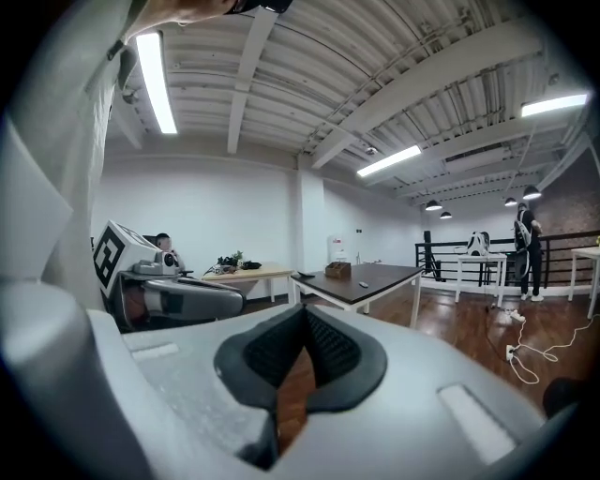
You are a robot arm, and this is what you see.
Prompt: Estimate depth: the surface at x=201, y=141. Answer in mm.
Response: About 1923 mm from the camera.

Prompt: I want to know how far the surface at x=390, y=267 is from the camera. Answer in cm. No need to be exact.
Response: The camera is 150 cm from the surface at x=390, y=267.

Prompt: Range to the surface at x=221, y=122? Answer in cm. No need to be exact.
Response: 172 cm from the camera.

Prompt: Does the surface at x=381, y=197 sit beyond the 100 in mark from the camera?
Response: yes

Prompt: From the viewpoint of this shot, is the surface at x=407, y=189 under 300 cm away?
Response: no

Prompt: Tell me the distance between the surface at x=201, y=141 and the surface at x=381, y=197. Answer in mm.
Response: Around 5030 mm.

